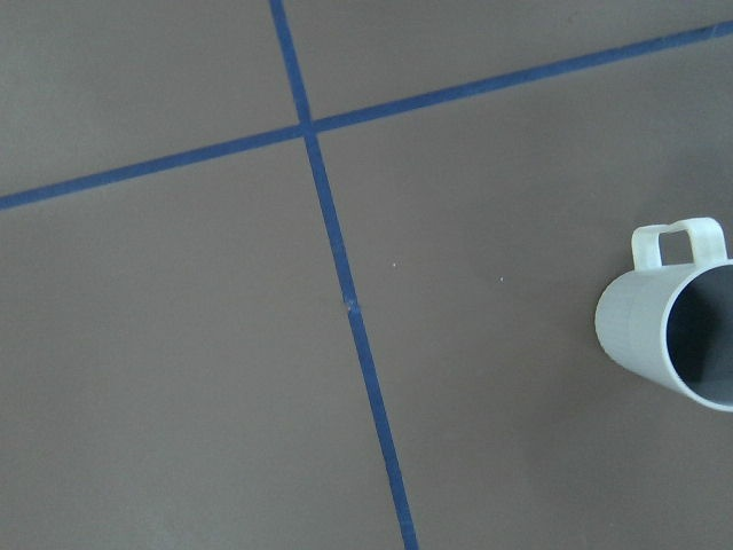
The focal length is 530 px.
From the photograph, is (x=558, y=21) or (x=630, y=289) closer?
(x=630, y=289)

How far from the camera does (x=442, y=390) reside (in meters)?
0.39

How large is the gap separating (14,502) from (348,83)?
396 mm

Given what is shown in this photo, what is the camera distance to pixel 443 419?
15.26 inches

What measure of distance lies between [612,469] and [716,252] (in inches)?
6.87

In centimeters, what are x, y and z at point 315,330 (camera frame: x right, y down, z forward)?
(-3.8, 3.8, 38.8)

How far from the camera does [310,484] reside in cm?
39.0

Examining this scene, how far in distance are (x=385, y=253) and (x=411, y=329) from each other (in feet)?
0.19

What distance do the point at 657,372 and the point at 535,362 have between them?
0.282 ft

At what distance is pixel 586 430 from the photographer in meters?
0.39

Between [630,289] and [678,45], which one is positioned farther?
[678,45]

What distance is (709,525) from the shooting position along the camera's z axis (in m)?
0.39

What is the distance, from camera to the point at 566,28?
0.38 meters

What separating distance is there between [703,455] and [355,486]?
0.25 m

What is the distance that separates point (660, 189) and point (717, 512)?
239 millimetres

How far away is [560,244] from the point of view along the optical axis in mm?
385

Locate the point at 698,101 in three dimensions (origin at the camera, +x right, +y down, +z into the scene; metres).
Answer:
(0.238, -0.127, 0.382)

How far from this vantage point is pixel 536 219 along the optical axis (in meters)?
0.39

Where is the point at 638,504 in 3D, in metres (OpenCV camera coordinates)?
(0.197, 0.165, 0.386)

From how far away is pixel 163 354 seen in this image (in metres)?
0.39
